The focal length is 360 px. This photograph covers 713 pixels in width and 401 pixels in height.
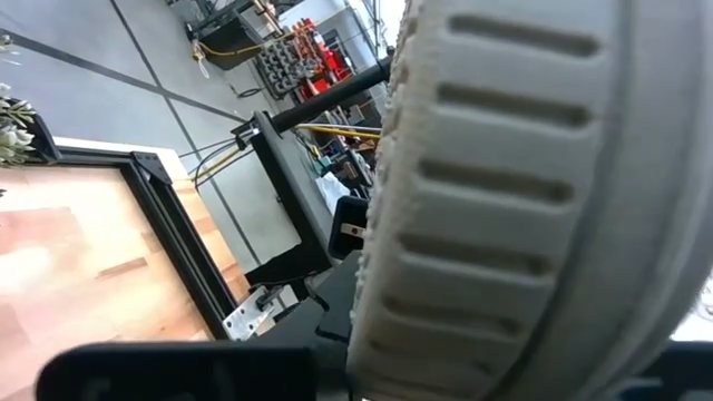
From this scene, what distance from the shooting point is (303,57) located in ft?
15.083

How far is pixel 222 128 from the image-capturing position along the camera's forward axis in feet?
11.144

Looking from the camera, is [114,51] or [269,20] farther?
[269,20]

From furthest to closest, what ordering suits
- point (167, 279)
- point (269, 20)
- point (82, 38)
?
point (269, 20) > point (82, 38) > point (167, 279)

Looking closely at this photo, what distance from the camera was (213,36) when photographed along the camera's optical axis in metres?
3.776

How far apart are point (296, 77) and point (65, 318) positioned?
183.66 inches

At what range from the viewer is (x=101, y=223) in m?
0.461

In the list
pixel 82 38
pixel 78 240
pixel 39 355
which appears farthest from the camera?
pixel 82 38

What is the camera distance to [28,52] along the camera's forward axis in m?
1.708

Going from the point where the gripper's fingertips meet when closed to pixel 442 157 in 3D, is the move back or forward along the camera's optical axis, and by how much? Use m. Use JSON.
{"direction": "back", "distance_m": 0.066}

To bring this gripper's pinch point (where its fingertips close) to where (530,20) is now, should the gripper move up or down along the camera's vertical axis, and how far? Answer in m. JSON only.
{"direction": "up", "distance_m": 0.041}

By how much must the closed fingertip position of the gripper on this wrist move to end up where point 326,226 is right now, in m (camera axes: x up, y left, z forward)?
(-0.040, 0.095, 0.825)

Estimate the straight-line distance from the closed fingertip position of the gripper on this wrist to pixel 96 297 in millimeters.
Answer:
432

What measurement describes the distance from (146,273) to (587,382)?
22.02 inches

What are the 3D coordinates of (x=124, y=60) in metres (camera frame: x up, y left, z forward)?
(0.983, 1.619, 2.454)

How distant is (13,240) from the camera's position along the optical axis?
13.85 inches

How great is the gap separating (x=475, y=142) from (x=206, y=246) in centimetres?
66.6

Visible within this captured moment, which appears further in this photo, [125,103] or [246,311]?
[125,103]

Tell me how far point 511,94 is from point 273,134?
0.918m

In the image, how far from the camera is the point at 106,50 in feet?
7.611

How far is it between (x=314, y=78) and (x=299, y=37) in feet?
1.797

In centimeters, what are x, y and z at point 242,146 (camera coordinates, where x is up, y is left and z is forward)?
(15.4, 31.5, 96.8)

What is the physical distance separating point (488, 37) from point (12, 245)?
1.546 ft

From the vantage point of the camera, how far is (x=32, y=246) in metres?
0.365

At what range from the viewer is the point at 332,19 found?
4.453m

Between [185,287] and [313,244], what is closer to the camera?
[185,287]

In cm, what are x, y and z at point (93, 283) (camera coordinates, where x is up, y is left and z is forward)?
(-9.1, 30.4, 40.6)
